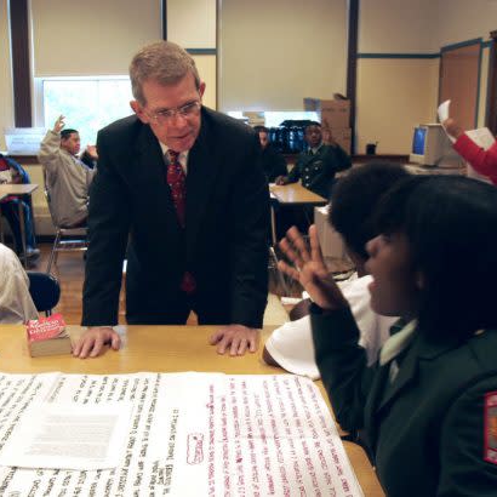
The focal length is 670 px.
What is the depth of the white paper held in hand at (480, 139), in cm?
392.7
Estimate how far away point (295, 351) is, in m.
1.365
